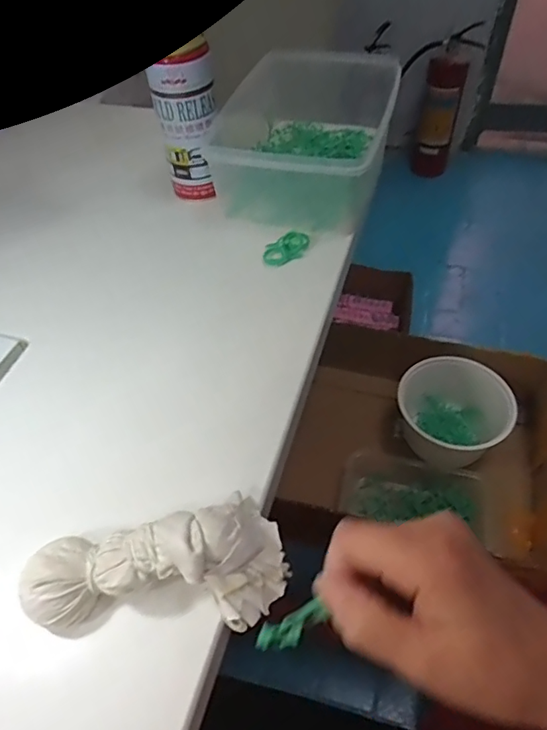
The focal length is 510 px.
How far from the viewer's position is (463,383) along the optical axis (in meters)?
0.683

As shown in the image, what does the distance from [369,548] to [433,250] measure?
6.543ft

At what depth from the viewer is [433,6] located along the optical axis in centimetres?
171.7

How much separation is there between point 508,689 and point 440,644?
0.031 meters

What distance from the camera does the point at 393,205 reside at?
210.7 cm

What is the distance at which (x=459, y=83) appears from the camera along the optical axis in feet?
5.782

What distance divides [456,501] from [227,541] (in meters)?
0.409

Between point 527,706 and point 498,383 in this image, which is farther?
point 498,383

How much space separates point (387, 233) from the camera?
2128 mm

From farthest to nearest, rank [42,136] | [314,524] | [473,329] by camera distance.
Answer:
1. [473,329]
2. [42,136]
3. [314,524]

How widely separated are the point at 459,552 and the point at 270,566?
5.17 inches

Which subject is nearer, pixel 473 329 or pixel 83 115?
pixel 83 115

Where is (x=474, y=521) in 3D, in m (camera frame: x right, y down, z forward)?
(0.238, 0.185, 0.609)

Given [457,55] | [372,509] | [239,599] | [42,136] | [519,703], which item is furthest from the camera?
[457,55]

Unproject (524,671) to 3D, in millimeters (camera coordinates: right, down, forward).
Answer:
(101, 123, 206)

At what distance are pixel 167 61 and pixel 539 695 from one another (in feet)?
1.825

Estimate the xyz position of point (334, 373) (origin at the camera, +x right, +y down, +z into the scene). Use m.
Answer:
(0.088, 0.013, 0.741)

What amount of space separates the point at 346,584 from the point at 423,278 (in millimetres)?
1967

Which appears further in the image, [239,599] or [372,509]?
[372,509]

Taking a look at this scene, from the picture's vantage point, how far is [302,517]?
0.539m

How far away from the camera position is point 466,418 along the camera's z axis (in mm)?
695

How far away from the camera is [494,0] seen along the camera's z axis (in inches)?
65.80

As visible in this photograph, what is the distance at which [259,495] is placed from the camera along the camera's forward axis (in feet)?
1.190
